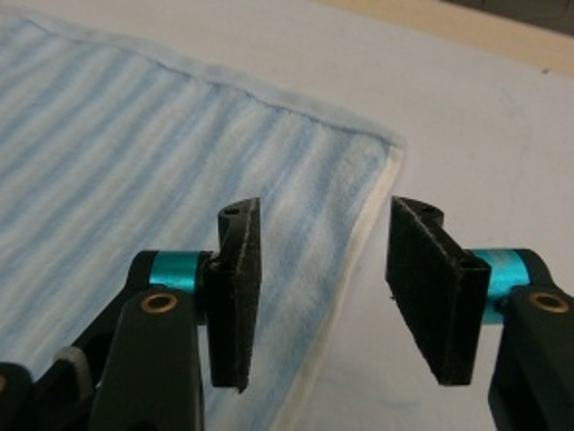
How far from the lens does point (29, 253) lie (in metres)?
0.161

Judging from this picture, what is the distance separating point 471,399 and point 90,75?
230 mm

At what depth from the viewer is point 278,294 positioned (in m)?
0.154

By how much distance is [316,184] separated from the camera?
0.599ft

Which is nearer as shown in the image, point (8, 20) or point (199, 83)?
point (199, 83)

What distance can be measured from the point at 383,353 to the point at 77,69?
0.209 meters

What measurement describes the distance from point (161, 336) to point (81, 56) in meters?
0.221

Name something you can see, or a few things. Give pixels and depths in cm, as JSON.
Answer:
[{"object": "hem", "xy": [347, 284], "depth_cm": 15.7}]

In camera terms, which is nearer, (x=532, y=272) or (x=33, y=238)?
(x=532, y=272)

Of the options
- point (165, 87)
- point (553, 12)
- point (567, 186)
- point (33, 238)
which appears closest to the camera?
point (33, 238)

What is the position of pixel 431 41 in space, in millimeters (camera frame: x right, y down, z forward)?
(84, -102, 243)

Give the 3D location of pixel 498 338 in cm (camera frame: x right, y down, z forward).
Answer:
(7.0, 4.1, 13.8)

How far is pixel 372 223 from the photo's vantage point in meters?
0.172

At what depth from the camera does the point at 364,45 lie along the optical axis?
0.785 ft

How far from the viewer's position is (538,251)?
16.6 cm

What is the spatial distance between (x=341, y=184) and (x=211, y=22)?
14.0cm

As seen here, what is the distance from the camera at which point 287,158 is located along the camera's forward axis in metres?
0.191

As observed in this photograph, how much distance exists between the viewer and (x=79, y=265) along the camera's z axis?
0.159 metres
